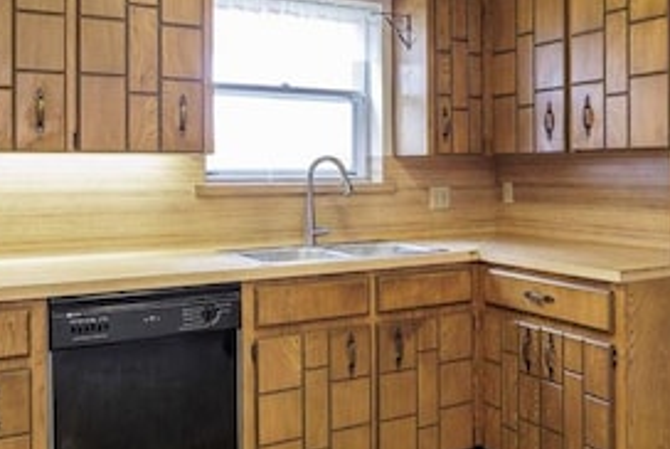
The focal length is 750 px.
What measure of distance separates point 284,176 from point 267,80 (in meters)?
0.46

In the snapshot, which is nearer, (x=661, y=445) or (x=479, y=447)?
(x=661, y=445)

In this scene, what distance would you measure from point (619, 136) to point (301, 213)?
1484mm

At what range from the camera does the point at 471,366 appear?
328 centimetres

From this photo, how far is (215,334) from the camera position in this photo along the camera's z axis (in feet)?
9.08

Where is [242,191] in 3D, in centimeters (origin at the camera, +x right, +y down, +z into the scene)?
(-41, -16, 343)

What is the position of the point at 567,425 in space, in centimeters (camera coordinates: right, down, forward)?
(89, 75, 283)

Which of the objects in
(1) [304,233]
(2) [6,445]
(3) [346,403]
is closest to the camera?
(2) [6,445]

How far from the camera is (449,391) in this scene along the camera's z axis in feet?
10.6

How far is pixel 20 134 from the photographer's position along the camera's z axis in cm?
279

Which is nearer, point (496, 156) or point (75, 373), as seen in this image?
point (75, 373)

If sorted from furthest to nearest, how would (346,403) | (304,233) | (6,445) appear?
(304,233)
(346,403)
(6,445)

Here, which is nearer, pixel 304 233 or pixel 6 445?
pixel 6 445

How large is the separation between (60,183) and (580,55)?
2.23 metres

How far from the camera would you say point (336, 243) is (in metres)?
3.63

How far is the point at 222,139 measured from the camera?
3.46 m

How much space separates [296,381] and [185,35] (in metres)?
1.43

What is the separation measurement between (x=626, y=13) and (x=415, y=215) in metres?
1.47

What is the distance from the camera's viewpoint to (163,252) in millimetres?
3269

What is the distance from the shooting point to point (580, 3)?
309 cm

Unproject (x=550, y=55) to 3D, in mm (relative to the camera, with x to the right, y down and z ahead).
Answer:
(983, -770, 3276)

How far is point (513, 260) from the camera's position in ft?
9.78

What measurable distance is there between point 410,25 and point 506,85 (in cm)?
57
